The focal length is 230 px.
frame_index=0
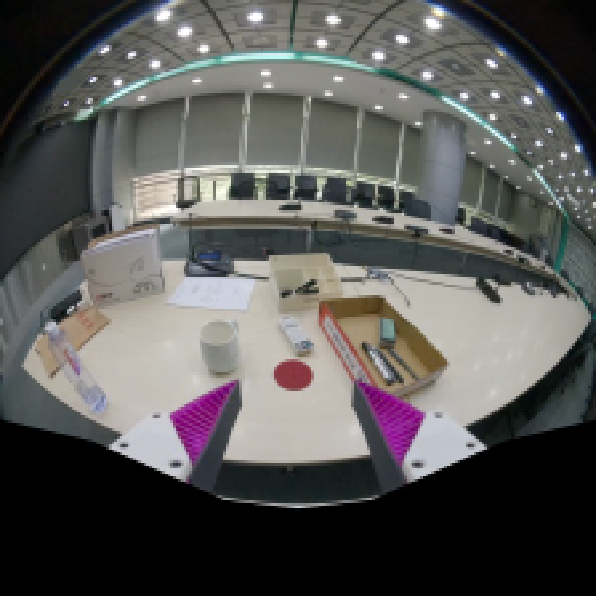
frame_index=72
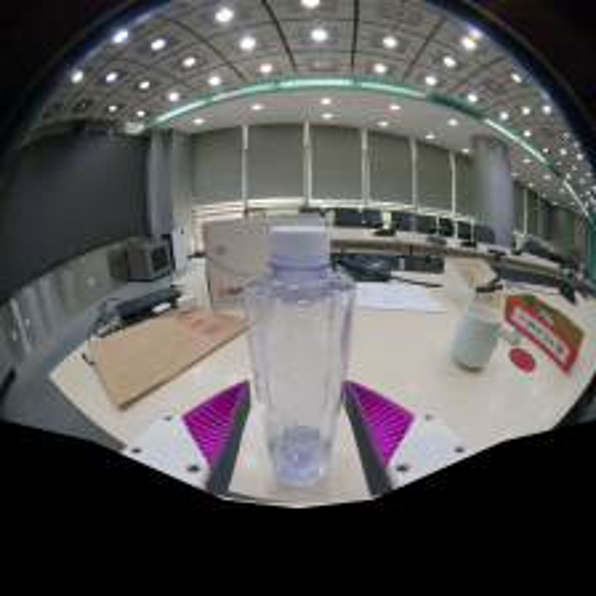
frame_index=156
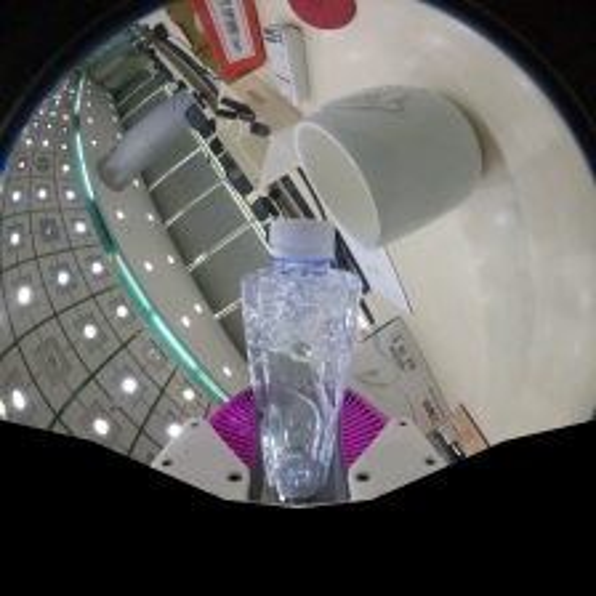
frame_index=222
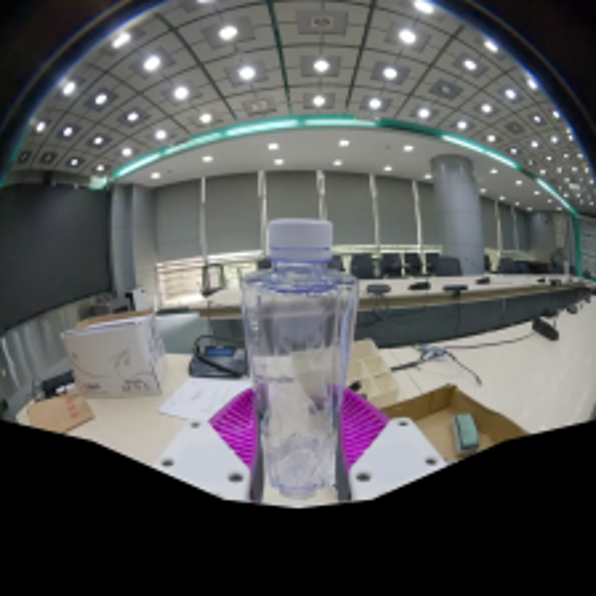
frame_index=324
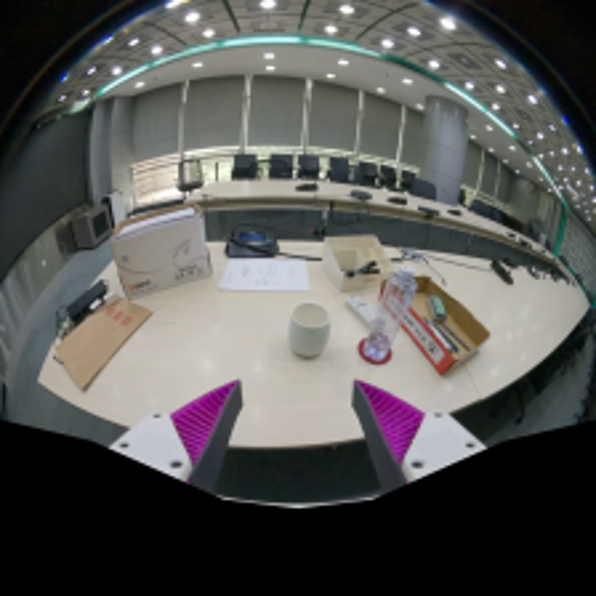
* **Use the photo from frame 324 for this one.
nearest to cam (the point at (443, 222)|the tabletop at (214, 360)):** the tabletop at (214, 360)
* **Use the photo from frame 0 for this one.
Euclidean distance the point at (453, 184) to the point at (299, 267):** 438.5 cm
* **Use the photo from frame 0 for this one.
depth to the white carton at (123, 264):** 61.9 cm
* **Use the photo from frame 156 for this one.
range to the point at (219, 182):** 495.7 cm
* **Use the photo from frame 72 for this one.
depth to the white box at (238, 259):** 54.9 cm
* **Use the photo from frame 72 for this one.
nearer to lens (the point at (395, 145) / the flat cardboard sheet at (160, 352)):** the flat cardboard sheet at (160, 352)
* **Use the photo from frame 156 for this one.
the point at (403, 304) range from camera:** 42.2 cm
